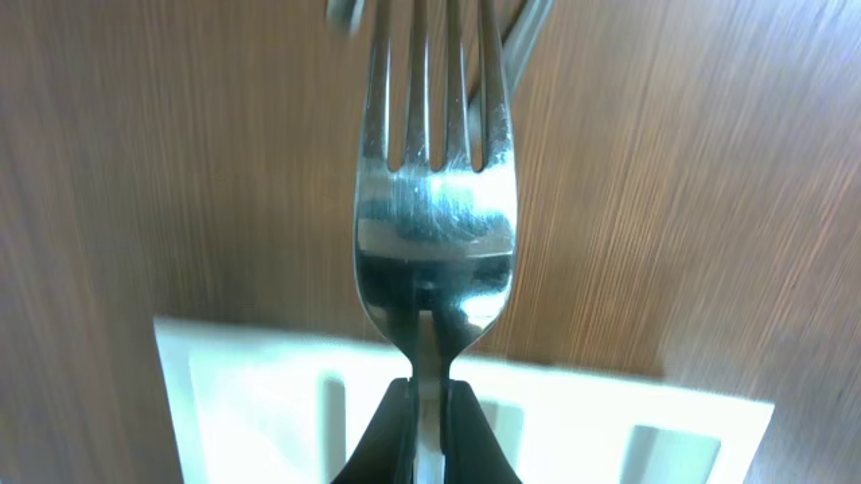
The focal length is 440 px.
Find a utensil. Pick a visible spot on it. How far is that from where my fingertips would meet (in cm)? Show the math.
Where the fingertips would meet: at (425, 400), depth ≈ 9.5 cm
Utensil: at (435, 219), depth ≈ 7.7 cm
Forward = object depth - fingertip depth = 7.7 - 9.5 = -1.8 cm
Right of the fingertips ≈ 0.2 cm
Down from the fingertips ≈ -3.8 cm
Distance = sqrt(forward^2 + right^2 + down^2) = sqrt((-1.8)^2 + 0.2^2 + (-3.8)^2) = 4.2 cm
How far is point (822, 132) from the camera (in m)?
0.216
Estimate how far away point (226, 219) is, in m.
0.279
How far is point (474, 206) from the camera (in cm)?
7.8
